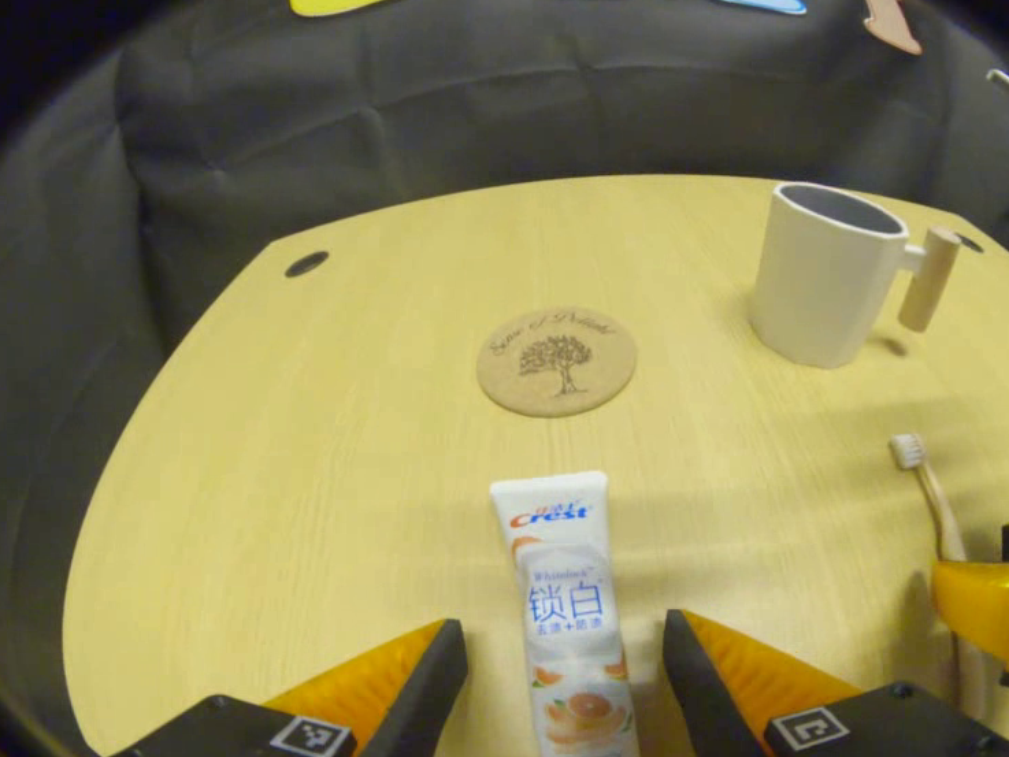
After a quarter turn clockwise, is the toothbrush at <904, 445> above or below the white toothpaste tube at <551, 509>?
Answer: Below
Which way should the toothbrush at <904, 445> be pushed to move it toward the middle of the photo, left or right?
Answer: Left
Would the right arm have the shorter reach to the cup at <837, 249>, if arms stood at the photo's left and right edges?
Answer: Yes
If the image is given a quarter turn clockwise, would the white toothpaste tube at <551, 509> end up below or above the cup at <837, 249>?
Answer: Above
